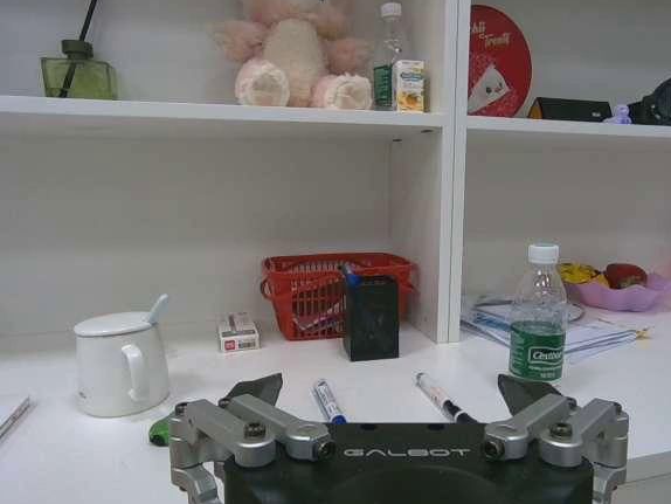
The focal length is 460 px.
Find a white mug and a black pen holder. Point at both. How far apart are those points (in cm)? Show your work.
White mug: pixel (123, 373), depth ≈ 47.6 cm
Black pen holder: pixel (372, 320), depth ≈ 63.6 cm
Difference in the image plane ≈ 26.5 cm
Depth difference = 63.6 − 47.6 = 16.0 cm
Total distance = √(difference in the image plane² + depth difference²) = √(26.5² + 16.0²) = 31.0 cm
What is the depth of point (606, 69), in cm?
97.2
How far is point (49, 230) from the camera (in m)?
0.746
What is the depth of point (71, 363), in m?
0.637
